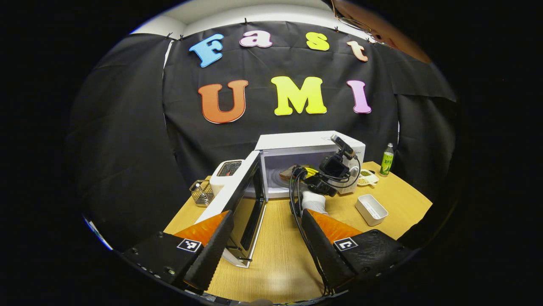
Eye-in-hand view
**Question:** What depth would a depth sensor at the camera report for pixel column 185, row 76?
**Answer:** roughly 57.8 cm

**Question:** Pixel column 281, row 127 — depth?
**Answer:** roughly 78.4 cm

**Question:** What's the camera's distance to pixel column 320, row 116?
**Answer:** roughly 77.1 cm

